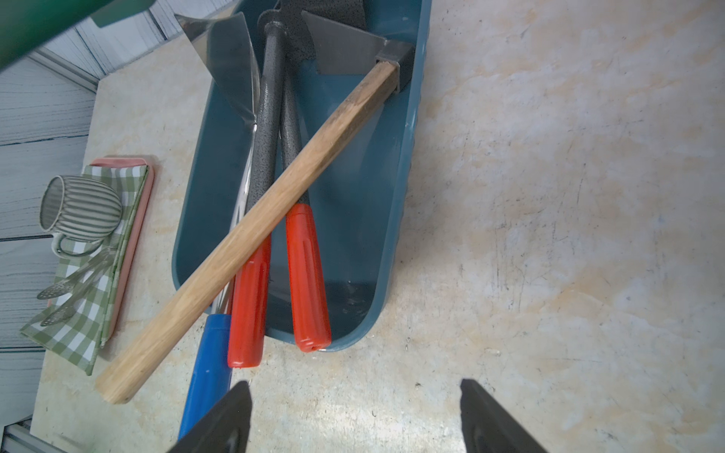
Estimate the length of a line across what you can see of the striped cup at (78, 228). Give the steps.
Real span ≈ 13.3 cm
Edges: (75, 257), (85, 176)
Apparent span = √((85 − 75)² + (257 − 176)²) = 82 px
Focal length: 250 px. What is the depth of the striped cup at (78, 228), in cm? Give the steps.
Depth = focal length × real span ÷ apparent span = 250 × 13.3 ÷ 82 = 40.5 cm
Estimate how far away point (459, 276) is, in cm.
22.8
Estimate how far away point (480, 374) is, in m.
0.211
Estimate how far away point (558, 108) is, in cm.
21.8
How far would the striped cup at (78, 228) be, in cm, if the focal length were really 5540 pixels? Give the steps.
Depth = focal length × real span ÷ apparent span = 5540 × 13.3 ÷ 82 = 898.6 cm
